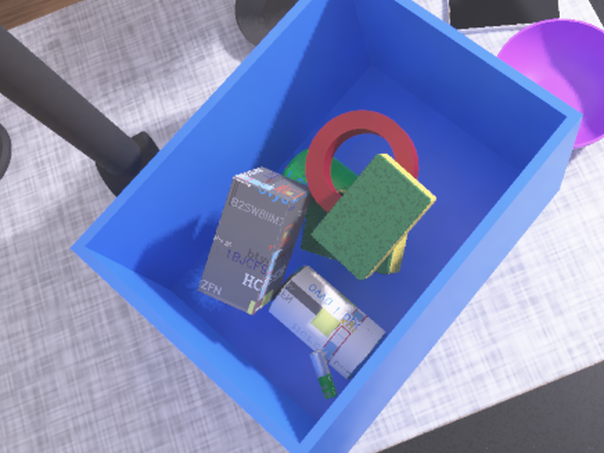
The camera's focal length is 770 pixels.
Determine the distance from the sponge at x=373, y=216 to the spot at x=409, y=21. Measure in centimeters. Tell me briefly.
Best guess: 21.0 cm.
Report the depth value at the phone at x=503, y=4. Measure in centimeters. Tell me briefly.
96.7 cm from the camera.
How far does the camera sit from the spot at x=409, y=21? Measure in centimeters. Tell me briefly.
Maybe 78.0 cm.
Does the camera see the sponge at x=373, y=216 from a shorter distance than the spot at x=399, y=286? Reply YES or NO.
YES
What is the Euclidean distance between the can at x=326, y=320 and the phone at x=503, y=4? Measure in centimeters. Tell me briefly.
Just about 47.4 cm.
